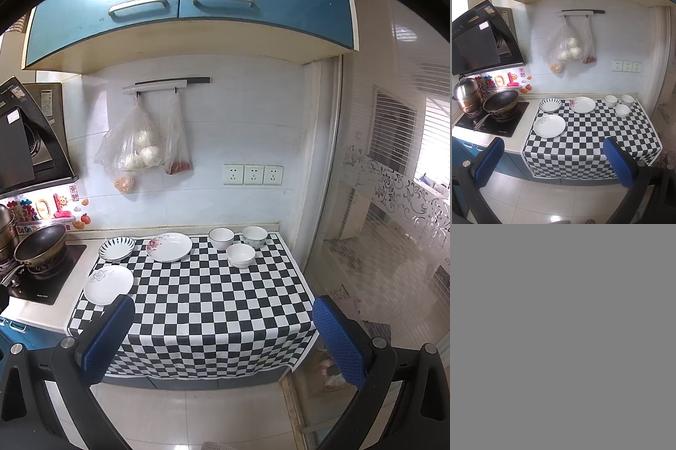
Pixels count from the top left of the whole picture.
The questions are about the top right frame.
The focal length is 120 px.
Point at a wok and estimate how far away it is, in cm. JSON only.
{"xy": [501, 102], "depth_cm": 94.2}
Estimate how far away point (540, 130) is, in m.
0.778
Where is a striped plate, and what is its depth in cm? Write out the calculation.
Position in the image: (550, 105)
Edge pixels: (539, 105), (561, 105)
Size in the image = 561 - 539 = 22 px
Actual size ≈ 18.6 cm
Distance = focal length · actual size / size in the image = 120 · 18.6 / 22 = 101.5 cm
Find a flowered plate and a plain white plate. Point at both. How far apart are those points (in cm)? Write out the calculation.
Flowered plate: pixel (582, 104), depth ≈ 94.9 cm
Plain white plate: pixel (549, 126), depth ≈ 79.8 cm
Offset across the image ≈ 29.6 cm
Depth offset = 94.9 - 79.8 = 15.1 cm
Distance = √(offset across the image² + depth offset²) = √(29.6² + 15.1²) = 33.2 cm
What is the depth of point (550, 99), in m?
1.069
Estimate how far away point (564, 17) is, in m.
0.640
